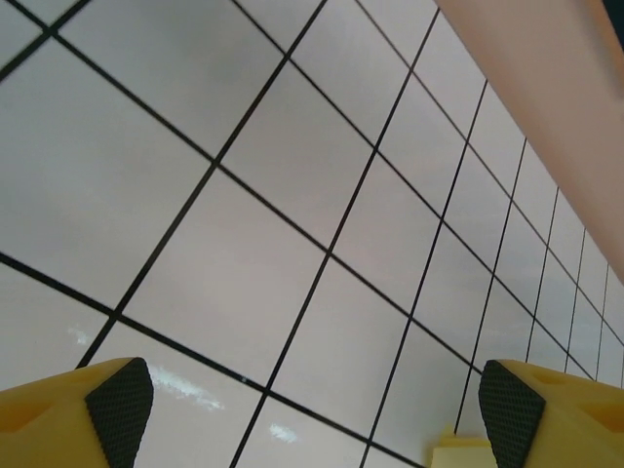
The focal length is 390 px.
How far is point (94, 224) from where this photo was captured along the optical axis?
0.188 metres

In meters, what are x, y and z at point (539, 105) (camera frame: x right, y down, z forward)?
(0.276, -0.157, 0.459)

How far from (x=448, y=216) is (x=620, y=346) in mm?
484

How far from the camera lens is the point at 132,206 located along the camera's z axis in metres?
0.200

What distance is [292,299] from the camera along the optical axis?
0.252 m

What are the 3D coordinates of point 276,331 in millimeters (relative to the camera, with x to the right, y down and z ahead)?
(-21, 60, 243)

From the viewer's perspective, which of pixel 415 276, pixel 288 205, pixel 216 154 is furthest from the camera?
pixel 415 276

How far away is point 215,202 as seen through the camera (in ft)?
0.747

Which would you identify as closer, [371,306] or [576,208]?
[371,306]

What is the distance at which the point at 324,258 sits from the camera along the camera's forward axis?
0.272 metres

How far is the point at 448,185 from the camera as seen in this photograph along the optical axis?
370 mm

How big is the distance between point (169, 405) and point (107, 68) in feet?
0.586

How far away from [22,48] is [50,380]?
0.575ft

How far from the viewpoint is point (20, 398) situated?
0.227 feet

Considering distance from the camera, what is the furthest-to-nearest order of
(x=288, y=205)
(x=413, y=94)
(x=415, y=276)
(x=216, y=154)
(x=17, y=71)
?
(x=413, y=94) → (x=415, y=276) → (x=288, y=205) → (x=216, y=154) → (x=17, y=71)

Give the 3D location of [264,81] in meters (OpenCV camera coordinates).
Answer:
(-0.030, -0.103, 0.256)

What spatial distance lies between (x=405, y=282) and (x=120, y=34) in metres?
0.259

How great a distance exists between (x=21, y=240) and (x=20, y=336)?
0.042 metres

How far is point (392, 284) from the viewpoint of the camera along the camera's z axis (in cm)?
31.0

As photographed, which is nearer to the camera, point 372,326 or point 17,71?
point 17,71

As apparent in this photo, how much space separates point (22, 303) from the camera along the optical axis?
16.9 cm

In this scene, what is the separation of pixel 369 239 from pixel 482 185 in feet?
0.598
